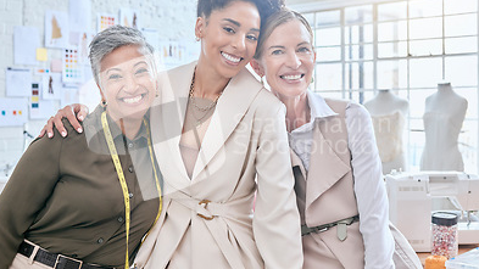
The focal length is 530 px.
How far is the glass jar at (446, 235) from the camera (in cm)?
220.5
